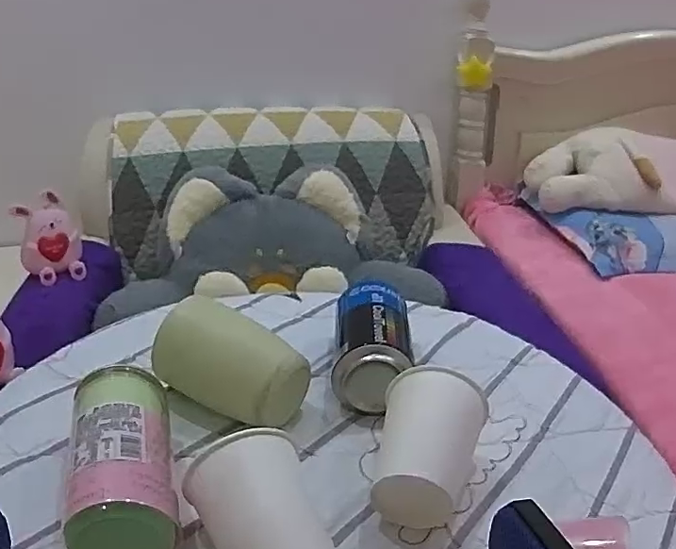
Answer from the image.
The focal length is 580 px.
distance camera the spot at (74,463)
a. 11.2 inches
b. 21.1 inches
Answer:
a. 11.2 inches
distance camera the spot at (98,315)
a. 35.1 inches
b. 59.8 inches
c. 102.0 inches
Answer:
a. 35.1 inches
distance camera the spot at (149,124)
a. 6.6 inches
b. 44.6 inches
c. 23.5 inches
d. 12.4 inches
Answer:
b. 44.6 inches
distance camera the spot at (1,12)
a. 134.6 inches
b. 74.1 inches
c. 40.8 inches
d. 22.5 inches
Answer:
c. 40.8 inches
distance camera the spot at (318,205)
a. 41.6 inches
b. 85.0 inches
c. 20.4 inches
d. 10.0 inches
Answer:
a. 41.6 inches
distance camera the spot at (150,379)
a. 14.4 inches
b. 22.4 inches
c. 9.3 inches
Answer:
a. 14.4 inches
